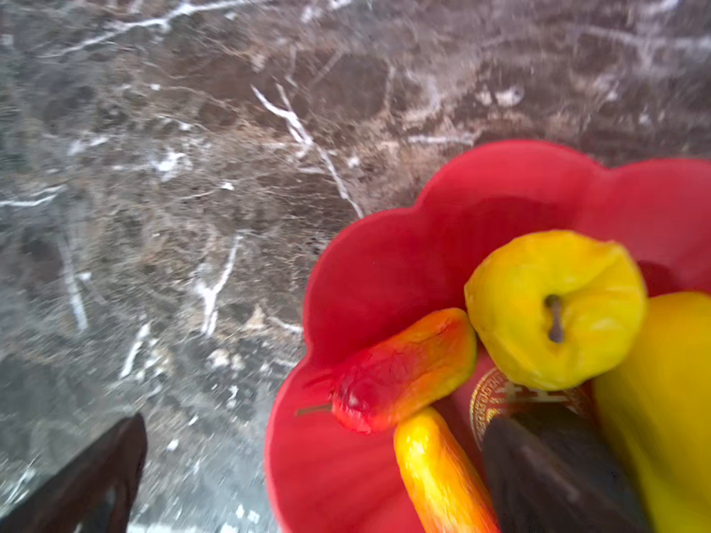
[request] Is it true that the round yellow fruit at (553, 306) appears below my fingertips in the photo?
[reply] nope
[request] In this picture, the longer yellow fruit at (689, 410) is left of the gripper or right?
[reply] right
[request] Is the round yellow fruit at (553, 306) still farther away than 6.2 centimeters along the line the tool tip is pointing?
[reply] nope
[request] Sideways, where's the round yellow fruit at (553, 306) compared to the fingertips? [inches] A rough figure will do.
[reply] 4 inches to the right
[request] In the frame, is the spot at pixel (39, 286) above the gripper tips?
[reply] yep
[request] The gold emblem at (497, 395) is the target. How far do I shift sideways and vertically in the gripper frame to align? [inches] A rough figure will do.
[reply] 4 inches to the right; 3 inches down
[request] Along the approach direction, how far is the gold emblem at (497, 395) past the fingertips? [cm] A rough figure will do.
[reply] about 7 centimeters
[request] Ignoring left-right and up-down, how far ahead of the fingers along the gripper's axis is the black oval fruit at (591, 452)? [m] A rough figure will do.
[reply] about 0.02 meters
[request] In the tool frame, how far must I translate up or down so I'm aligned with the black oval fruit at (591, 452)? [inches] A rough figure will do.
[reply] 2 inches down
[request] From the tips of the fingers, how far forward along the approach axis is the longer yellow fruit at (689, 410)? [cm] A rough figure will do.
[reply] about 2 centimeters
